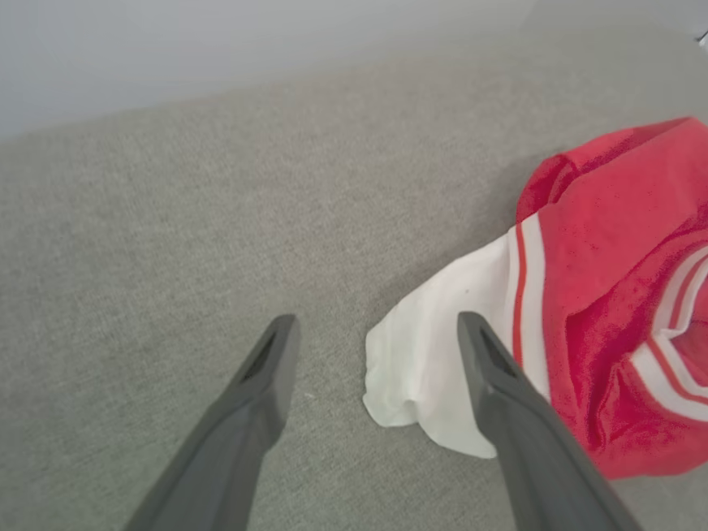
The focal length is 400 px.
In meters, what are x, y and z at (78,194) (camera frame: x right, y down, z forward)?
(-0.145, -0.037, 0.216)

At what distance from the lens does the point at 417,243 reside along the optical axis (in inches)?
9.14

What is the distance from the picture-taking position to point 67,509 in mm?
157

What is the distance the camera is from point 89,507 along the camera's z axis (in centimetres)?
15.8

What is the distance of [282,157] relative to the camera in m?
0.249

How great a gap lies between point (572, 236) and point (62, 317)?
0.779 feet

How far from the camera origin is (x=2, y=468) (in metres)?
0.160

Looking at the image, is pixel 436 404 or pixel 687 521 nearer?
pixel 436 404

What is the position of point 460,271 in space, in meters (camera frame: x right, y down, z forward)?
(0.051, 0.003, 0.189)

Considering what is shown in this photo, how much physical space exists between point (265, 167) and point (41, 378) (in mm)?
149

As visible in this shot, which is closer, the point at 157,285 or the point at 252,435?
the point at 252,435

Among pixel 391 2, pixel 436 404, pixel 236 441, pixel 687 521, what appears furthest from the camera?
pixel 391 2

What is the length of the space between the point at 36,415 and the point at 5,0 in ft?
0.887

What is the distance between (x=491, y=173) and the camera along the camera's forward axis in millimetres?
268

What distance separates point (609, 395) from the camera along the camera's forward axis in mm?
156

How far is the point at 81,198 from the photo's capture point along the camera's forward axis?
21.6 centimetres

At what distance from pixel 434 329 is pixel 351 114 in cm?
17.3

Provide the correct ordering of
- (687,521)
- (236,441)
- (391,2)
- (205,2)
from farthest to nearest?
(391,2), (205,2), (687,521), (236,441)

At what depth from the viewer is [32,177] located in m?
0.218

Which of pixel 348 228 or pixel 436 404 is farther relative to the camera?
pixel 348 228

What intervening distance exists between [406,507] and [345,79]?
0.277 metres

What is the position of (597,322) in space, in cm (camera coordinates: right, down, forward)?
(10.8, 2.6, 16.9)

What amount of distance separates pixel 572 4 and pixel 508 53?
16.38 inches
